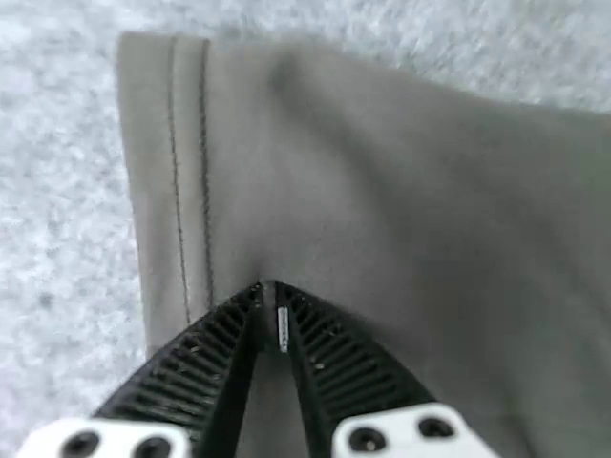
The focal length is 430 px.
Operator: Which has the larger depth value, the surface at (363, 420) or the surface at (370, 254)? Tell me briefly.
Robot: I'd go with the surface at (370, 254).
Operator: Work out how far the surface at (538, 131) is from the camera's viewpoint. Tell me briefly.
Robot: Maybe 11.8 centimetres.
Operator: Tell me the distance between the camera and the surface at (548, 270). Tell me briefly.
Robot: 12.4 centimetres or so.
Operator: For this image, determine the depth of the surface at (481, 176). Tell me briefly.
Robot: 11.9 centimetres, roughly.
Operator: How far is the surface at (578, 49) from where the picture was taken? Tell me briefly.
Robot: The surface at (578, 49) sits about 11.8 centimetres away.
Operator: Judging from the image, how far is the surface at (434, 14) from the surface at (548, 270)? Tell me briefly.
Robot: Somewhere around 7.8 centimetres.
